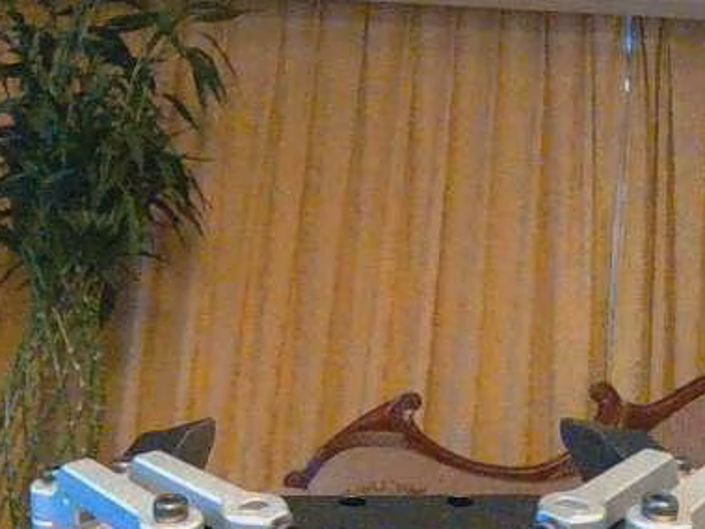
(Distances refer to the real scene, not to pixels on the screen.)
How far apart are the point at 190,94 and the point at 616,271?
1740 mm

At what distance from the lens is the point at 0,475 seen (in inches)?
80.23

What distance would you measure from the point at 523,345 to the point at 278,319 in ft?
2.969

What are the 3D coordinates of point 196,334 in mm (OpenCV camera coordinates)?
(-584, 261, 2738)

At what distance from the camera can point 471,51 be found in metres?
2.795

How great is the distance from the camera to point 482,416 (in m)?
2.647

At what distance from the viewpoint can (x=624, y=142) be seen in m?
2.714

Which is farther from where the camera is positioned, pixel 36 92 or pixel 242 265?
pixel 242 265

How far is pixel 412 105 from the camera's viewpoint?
2.786m

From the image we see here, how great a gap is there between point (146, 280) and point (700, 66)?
2.251 m

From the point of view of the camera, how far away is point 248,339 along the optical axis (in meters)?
2.727

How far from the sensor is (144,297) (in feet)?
9.072

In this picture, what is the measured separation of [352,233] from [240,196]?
45.1 cm

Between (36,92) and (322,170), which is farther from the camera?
(322,170)

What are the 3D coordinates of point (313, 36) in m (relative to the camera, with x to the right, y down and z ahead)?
(-0.152, -0.889, 2.847)

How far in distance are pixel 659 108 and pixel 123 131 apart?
193.8 cm

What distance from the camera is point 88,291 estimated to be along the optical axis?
7.010 ft

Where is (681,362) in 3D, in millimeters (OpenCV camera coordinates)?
(1186, 352, 2625)

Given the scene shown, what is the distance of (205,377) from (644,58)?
2047mm

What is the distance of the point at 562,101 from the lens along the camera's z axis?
9.010ft

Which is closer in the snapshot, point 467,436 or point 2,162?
point 2,162
